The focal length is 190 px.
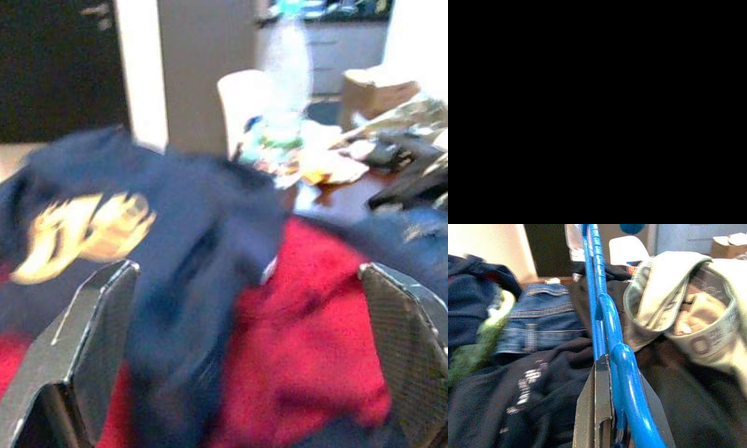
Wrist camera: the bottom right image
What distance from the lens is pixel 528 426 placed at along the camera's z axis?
169mm

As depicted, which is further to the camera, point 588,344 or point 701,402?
point 588,344

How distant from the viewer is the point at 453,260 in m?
0.318

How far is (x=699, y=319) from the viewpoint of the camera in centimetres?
17.9

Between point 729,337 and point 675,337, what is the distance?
4.5cm

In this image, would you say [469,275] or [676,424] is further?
[469,275]

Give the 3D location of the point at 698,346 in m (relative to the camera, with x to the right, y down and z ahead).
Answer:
(0.089, 0.015, 0.168)

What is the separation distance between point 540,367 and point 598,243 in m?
0.137

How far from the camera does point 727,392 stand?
6.56 inches

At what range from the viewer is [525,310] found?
302 mm

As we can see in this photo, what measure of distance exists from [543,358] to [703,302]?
18.0cm

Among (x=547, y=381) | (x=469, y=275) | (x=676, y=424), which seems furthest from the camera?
(x=469, y=275)

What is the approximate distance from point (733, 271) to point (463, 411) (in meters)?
0.321

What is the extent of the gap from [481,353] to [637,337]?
0.724 feet

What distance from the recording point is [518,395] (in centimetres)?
19.4

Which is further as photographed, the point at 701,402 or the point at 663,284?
the point at 663,284

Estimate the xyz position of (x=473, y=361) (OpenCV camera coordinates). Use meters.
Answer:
(-0.178, 0.044, 0.259)

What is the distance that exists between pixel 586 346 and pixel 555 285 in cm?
14.3

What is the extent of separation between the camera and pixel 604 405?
0.069 metres

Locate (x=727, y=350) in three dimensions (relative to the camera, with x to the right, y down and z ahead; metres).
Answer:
(0.115, 0.018, 0.168)

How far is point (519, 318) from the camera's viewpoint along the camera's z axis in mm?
299

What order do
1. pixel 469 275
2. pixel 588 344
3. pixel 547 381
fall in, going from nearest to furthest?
pixel 547 381 → pixel 588 344 → pixel 469 275

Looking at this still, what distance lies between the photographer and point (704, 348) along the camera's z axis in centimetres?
16.7
